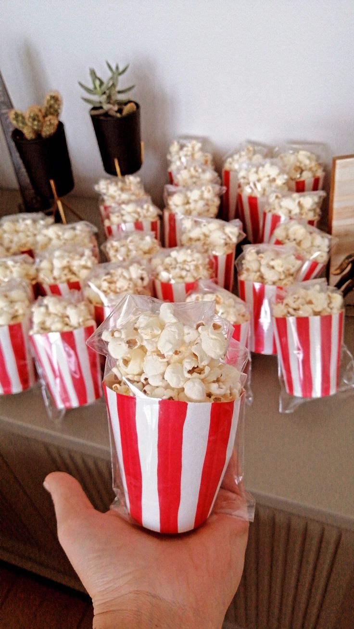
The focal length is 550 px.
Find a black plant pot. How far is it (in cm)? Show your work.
Position in the image: (46, 161)
Edges: (17, 129), (63, 195)
Size in pixels = sqrt((63 - 17)^2 + (195 - 129)^2) = 80 px
True size: about 8.8 cm
Depth = focal length * true size / size in pixels = 550 * 8.8 / 80 = 60.5 cm
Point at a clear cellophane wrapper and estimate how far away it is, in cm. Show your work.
Position in the image: (173, 441)
Edges: (147, 299), (190, 529)
Size in pixels = sqrt((190 - 147)^2 + (529 - 299)^2) = 234 px
True size: about 12.8 cm
Depth = focal length * true size / size in pixels = 550 * 12.8 / 234 = 30.1 cm
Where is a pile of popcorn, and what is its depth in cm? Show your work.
Position in the image: (172, 358)
Edges: (103, 339), (239, 377)
Size in pixels = sqrt((239 - 103)^2 + (377 - 339)^2) = 141 px
True size: about 7.1 cm
Depth = focal length * true size / size in pixels = 550 * 7.1 / 141 = 27.7 cm
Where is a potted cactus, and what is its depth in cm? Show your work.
Position in the image: (115, 121)
Edges: (106, 61), (126, 174)
Size in pixels = sqrt((126 - 106)^2 + (174 - 61)^2) = 115 px
True size: about 12.3 cm
Depth = focal length * true size / size in pixels = 550 * 12.3 / 115 = 58.8 cm
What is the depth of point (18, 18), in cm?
64.4
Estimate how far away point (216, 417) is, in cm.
28.2
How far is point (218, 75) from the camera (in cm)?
60.6
